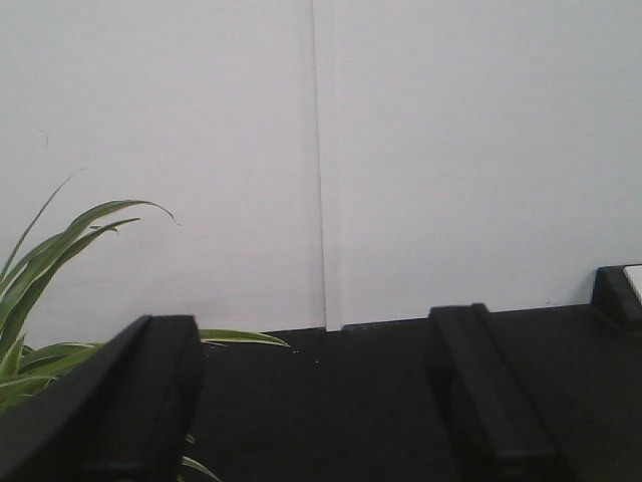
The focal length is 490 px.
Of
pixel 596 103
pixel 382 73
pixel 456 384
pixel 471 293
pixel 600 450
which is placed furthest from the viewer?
pixel 471 293

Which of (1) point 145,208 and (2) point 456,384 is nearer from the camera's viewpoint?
(2) point 456,384

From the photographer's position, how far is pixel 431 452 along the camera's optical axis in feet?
1.850

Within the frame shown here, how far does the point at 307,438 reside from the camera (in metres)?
0.590

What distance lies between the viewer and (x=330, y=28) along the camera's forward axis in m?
0.641

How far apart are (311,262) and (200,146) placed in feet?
0.789

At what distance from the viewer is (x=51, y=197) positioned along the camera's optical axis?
67.6cm

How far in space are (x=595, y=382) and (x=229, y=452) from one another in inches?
19.03

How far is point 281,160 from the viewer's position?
27.41 inches

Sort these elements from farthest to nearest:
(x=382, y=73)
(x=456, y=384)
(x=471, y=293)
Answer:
(x=471, y=293)
(x=382, y=73)
(x=456, y=384)

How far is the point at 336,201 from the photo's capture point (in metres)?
0.727

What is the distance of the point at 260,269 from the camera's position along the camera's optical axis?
2.474ft

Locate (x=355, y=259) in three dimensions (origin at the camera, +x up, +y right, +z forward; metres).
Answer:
(-0.062, 0.068, 0.767)

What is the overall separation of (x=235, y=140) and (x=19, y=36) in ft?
0.936

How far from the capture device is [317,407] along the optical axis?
636 millimetres

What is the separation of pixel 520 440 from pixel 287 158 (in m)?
0.636

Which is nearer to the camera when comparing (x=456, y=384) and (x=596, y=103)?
(x=456, y=384)

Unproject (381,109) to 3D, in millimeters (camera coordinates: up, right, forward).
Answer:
(153, 97, 688)

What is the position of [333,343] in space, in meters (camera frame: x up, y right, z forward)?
(-0.190, 0.033, 0.760)

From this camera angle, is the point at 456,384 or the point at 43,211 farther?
the point at 43,211

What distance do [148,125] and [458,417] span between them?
2.095 ft

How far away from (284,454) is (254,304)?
254mm

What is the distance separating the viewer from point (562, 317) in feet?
2.653
